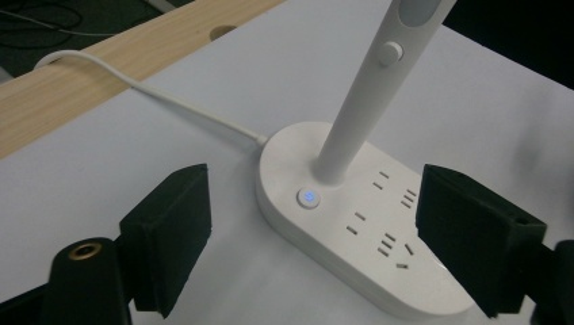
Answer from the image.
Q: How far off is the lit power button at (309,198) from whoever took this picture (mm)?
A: 201
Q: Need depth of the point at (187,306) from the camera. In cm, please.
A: 18.2
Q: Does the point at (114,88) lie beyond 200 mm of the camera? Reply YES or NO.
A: YES
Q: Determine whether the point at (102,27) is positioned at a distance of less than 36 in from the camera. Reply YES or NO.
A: NO
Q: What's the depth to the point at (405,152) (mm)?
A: 287
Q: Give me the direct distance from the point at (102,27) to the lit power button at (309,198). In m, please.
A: 1.533
